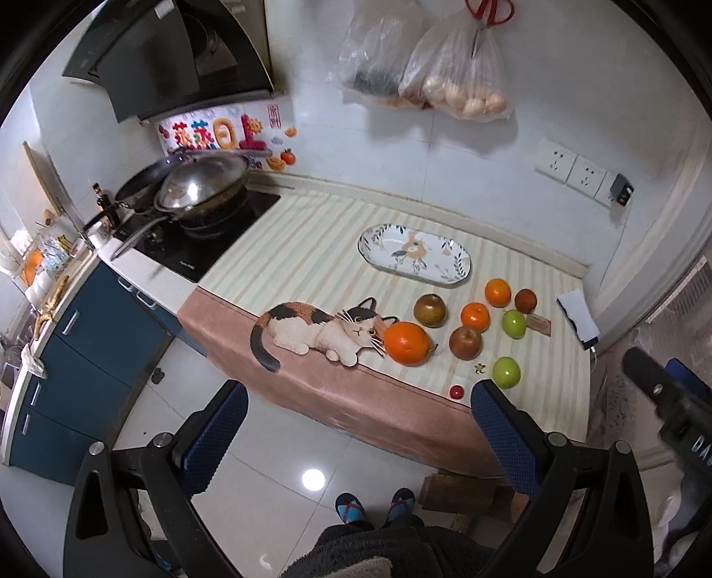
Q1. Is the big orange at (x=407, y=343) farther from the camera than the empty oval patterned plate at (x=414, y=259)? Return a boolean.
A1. false

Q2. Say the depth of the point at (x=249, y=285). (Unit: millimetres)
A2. The camera is separated from the point at (x=249, y=285) by 593 mm.

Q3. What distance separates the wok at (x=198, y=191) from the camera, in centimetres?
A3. Measured from the camera, the wok at (x=198, y=191) is 57.4 cm away.

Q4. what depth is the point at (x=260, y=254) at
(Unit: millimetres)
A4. The distance from the camera to the point at (x=260, y=254) is 651 mm.

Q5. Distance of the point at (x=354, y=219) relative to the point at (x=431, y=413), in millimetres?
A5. The straight-line distance between the point at (x=431, y=413) and the point at (x=354, y=219) is 528 mm.

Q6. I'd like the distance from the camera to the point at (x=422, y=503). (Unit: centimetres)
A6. Looking through the camera, the point at (x=422, y=503) is about 75.3 cm away.

